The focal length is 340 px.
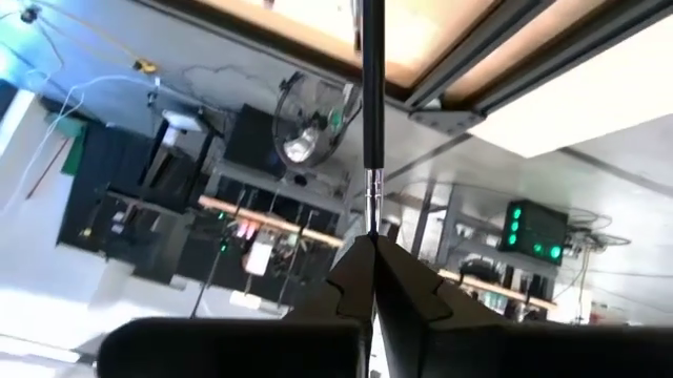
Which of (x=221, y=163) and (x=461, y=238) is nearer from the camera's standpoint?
(x=221, y=163)

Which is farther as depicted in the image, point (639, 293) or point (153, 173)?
point (639, 293)

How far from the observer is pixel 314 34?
323mm

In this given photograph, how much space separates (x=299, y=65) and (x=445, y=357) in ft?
1.13

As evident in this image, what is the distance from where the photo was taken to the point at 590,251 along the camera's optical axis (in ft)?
11.63

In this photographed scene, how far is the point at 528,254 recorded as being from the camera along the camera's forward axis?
2.92 metres

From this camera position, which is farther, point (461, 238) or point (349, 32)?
point (461, 238)

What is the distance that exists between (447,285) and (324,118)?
1816 mm

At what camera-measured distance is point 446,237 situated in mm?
3113

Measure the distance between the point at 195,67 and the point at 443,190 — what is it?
2420 mm

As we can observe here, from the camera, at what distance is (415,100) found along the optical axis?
13.88 inches

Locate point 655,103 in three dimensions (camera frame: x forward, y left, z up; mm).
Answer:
(279, -261, 74)

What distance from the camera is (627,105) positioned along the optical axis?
0.949ft

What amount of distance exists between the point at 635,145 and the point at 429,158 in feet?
4.16

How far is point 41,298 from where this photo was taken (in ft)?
13.50

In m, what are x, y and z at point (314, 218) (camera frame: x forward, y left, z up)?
(3.047, 0.221, -0.236)

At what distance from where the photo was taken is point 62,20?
2.21 meters

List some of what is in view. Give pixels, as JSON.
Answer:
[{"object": "thin dark paintbrush", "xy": [368, 96]}]
